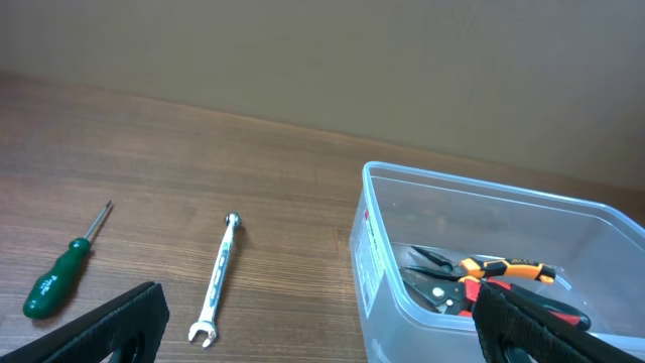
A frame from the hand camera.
### In the image, is the container located at (471,217) down or up with respect to the green screwdriver located at (52,286)?
up

### Should the gripper move down or up in the image to stay away from the wrench located at (205,324)?
up

### The green screwdriver located at (52,286) stays put; if you carried the wrench located at (205,324) there, would you move it right or left across the image?
left

### Someone wants to drag the container located at (471,217) to the wrench located at (205,324). Do they drag it right or left in the picture?
left

### With respect to the camera, is the container located at (471,217) moved farther or closer when it's brought to the green screwdriver located at (52,286)?
closer

### would the wrench located at (205,324) travel farther from the camera or closer to it on its way to the container located at (471,217)?
farther

